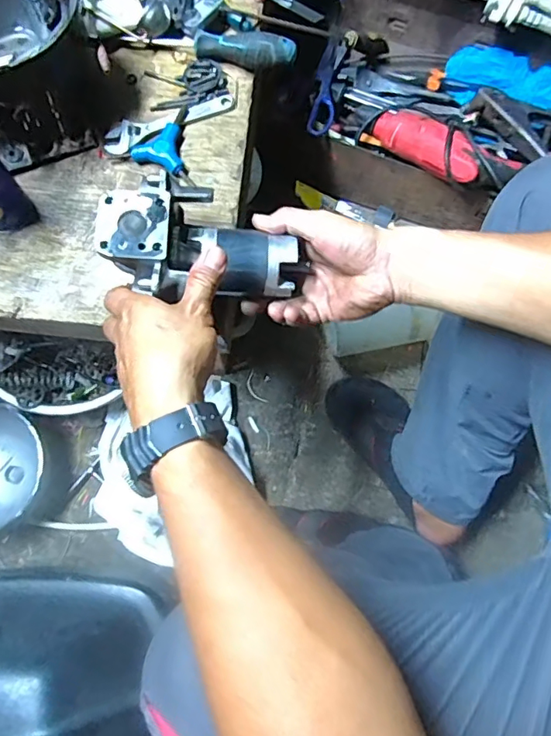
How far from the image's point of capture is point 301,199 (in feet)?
2.580

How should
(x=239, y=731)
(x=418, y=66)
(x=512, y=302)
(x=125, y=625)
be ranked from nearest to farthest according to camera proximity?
(x=239, y=731)
(x=512, y=302)
(x=125, y=625)
(x=418, y=66)

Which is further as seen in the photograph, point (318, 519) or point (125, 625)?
point (318, 519)

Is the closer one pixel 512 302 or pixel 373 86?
pixel 512 302

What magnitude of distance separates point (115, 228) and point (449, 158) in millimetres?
504

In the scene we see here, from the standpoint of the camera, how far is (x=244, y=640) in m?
0.270

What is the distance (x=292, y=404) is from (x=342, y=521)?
183 mm

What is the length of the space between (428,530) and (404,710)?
1.447 feet

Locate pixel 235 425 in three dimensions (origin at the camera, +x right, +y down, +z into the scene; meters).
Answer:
(-0.062, 0.082, 0.774)

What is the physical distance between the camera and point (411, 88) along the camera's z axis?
78.8 cm

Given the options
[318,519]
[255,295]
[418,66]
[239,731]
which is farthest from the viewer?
[418,66]

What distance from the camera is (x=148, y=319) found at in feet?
1.135

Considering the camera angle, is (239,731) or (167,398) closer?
(239,731)

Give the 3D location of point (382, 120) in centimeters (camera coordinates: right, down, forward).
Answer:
(15.6, -36.7, 75.0)

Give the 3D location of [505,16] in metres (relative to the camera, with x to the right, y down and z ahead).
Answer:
(0.306, -0.471, 0.680)

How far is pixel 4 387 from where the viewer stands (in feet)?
2.311

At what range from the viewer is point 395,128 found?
29.16 inches

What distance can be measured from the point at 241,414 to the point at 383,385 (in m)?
0.218

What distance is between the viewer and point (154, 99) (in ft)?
1.805

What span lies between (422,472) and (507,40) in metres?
0.629

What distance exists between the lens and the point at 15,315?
0.491 meters

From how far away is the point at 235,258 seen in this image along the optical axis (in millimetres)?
436

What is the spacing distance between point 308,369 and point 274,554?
1.762ft
